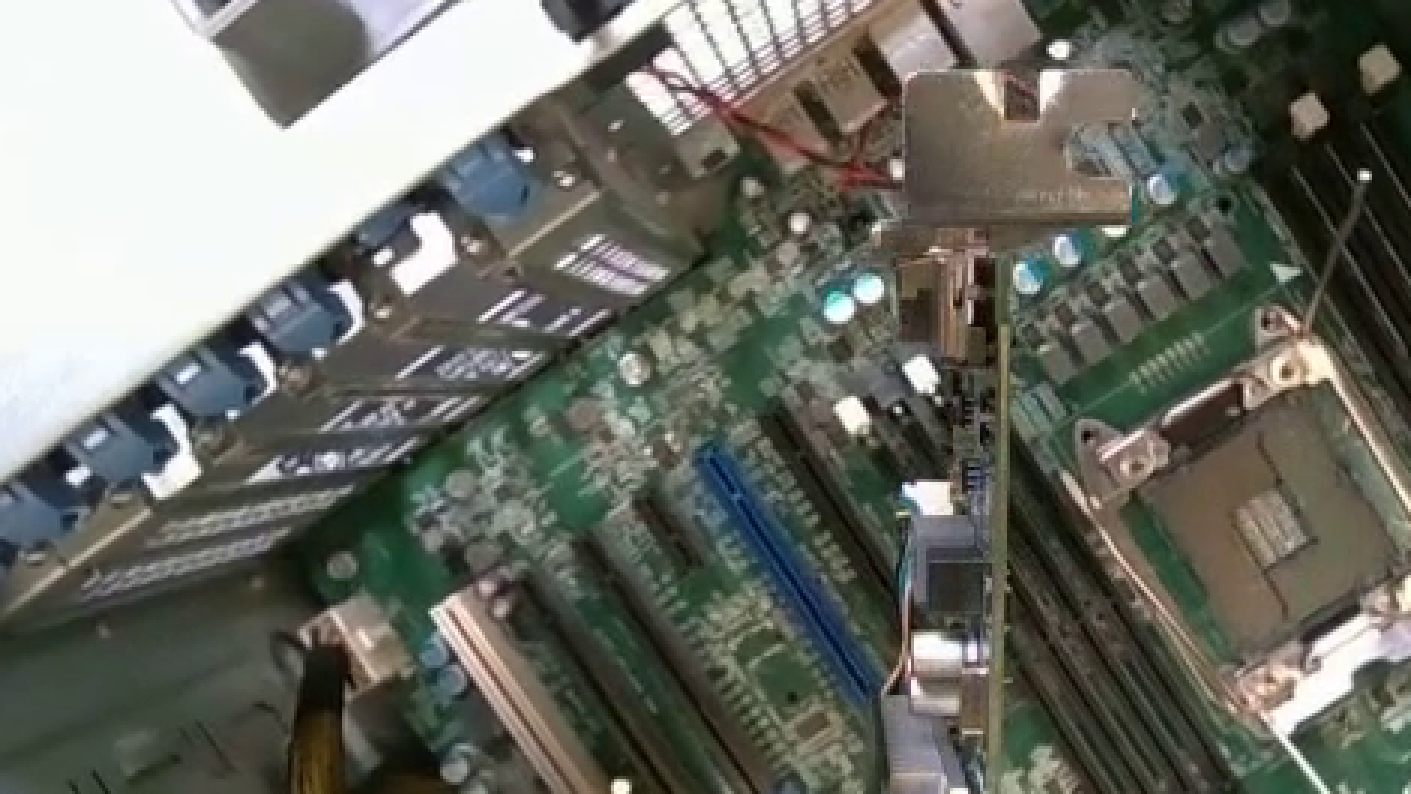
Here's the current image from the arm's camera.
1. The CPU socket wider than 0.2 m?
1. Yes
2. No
2
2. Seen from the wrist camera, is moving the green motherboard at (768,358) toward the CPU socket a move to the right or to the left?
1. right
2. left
1
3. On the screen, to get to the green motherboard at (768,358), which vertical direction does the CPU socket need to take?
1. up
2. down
1
